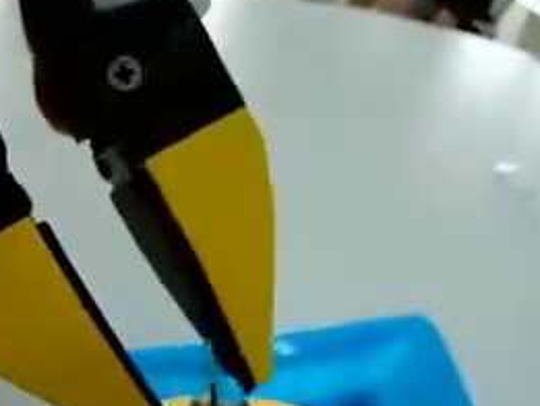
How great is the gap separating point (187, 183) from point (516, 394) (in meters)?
0.252

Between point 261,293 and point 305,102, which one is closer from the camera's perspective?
point 261,293

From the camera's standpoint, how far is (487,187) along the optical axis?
37.4 cm

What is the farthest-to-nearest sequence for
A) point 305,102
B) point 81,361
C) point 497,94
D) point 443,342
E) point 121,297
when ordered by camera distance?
point 497,94
point 305,102
point 121,297
point 443,342
point 81,361

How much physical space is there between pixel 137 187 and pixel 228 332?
0.100 ft

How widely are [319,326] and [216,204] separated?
0.566 ft

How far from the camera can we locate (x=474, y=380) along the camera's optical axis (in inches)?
8.68

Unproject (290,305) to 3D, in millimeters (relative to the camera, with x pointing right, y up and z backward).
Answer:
(12, -55, -232)

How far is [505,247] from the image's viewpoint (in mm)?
317

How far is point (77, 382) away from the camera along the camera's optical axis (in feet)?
0.200

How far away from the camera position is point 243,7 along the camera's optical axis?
0.584m

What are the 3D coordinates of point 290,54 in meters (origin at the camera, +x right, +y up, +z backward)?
(0.026, 0.169, -0.484)

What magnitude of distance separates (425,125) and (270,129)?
0.182 m

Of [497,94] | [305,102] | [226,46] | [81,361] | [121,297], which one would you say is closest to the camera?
[81,361]

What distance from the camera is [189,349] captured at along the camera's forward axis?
5.42 inches

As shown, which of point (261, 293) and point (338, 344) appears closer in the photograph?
point (261, 293)

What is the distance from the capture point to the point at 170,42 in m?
0.065

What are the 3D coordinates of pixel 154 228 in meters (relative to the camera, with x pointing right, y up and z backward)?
(-0.019, -0.004, -0.071)

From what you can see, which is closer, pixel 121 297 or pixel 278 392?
pixel 278 392

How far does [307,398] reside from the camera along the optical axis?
0.615ft

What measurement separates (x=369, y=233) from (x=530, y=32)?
3.070 m

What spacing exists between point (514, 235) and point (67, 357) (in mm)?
360

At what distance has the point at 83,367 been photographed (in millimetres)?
61
